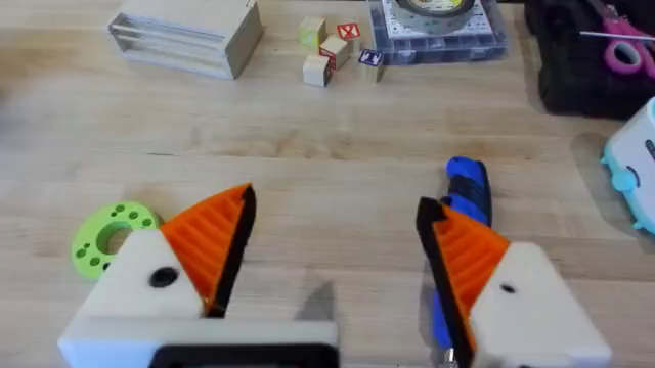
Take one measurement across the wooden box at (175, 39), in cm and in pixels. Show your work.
Real size ≈ 20.2 cm
Opposite edges: (115, 39), (258, 39)
Size in the image = 258 - 115 = 143 px
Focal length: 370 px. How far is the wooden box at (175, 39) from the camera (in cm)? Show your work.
Distance = focal length * real size / size in the image = 370 * 20.2 / 143 = 52.3 cm
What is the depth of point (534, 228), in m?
0.413
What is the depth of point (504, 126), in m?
0.484
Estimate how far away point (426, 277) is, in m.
0.387
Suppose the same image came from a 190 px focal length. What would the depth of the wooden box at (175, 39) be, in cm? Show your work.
Distance = focal length * real size / size in the image = 190 * 20.2 / 143 = 26.8 cm
